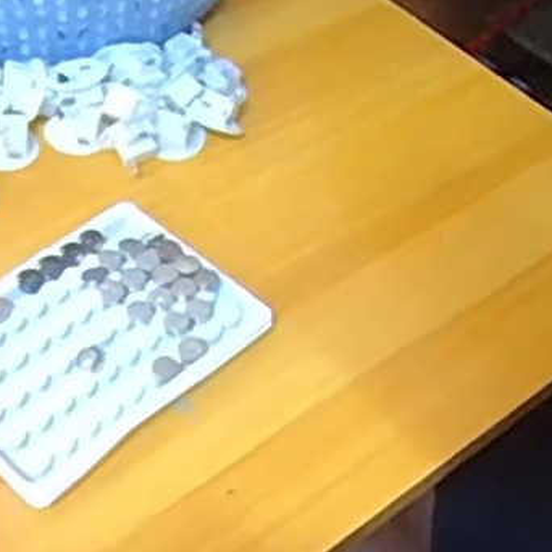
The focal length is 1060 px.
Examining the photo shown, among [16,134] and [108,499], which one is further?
[16,134]

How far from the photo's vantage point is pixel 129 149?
520 millimetres

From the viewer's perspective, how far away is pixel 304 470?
1.392ft

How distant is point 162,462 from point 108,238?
0.116m

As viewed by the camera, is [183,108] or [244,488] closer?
[244,488]

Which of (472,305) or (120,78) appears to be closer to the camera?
(472,305)

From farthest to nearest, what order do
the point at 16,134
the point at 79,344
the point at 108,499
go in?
the point at 16,134 > the point at 79,344 > the point at 108,499

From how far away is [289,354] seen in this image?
1.504 ft

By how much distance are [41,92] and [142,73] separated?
0.173ft

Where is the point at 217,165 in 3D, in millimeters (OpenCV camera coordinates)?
(-30, -57, 540)

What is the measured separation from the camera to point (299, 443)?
1.415 ft

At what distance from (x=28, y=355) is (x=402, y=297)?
16.7cm

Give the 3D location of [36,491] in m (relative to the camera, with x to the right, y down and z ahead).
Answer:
(-0.090, 0.081, 0.400)

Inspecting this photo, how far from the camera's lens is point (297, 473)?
423 mm

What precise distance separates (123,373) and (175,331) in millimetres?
29

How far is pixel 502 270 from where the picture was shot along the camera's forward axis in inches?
19.61

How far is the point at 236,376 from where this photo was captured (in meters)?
0.448

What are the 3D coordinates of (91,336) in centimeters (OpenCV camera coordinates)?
(-7.8, 2.5, 44.8)

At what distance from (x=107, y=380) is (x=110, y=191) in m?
0.126

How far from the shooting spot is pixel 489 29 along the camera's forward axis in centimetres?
134.4

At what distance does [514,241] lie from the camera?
0.505 m

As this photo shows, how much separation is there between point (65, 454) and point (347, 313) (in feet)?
0.456

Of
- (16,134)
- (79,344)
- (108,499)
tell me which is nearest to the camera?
(108,499)
